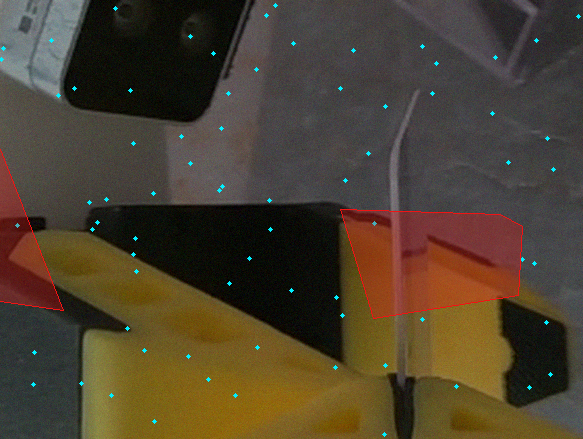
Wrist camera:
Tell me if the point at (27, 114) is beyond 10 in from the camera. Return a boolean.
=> False
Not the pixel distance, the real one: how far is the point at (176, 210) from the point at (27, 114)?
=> 1.4 in.
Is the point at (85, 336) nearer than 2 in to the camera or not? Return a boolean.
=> False
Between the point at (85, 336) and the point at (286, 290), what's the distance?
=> 4.1 in.
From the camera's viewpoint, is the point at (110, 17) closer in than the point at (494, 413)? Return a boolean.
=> False
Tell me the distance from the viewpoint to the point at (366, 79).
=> 18.3 in.
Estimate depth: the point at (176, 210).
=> 7.1 in.
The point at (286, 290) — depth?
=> 8.0 in.
